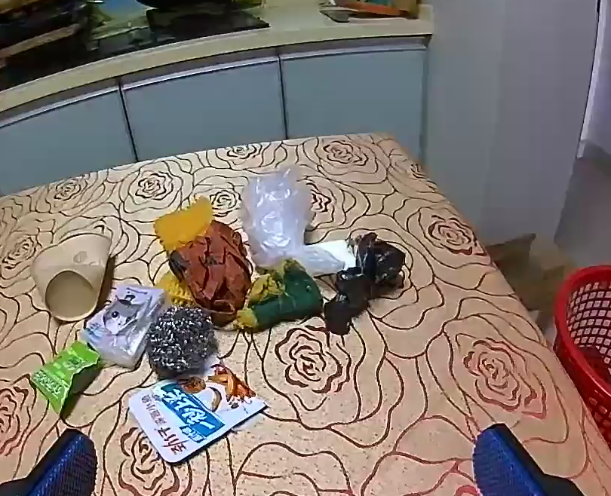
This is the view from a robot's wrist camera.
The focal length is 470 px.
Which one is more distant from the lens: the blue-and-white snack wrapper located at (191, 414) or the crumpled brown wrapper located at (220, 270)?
the crumpled brown wrapper
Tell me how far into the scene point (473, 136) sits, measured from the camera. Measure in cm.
Roughly 102.0 centimeters from the viewpoint.
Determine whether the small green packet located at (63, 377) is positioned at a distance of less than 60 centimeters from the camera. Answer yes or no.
yes
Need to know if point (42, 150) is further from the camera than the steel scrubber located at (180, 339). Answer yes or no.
yes
